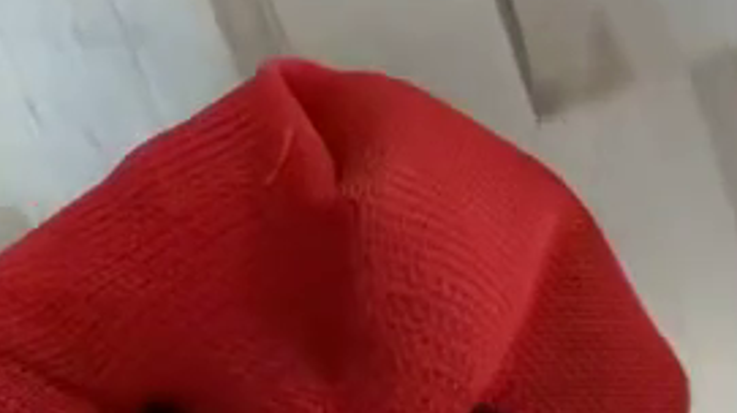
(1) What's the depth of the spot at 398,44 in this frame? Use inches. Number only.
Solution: 6.0
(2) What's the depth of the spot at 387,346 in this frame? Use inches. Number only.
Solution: 3.8
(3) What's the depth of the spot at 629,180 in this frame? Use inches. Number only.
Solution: 6.1
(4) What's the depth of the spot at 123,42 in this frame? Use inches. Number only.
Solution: 5.9
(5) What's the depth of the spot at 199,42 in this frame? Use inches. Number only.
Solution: 5.9
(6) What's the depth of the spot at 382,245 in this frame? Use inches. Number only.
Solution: 3.8
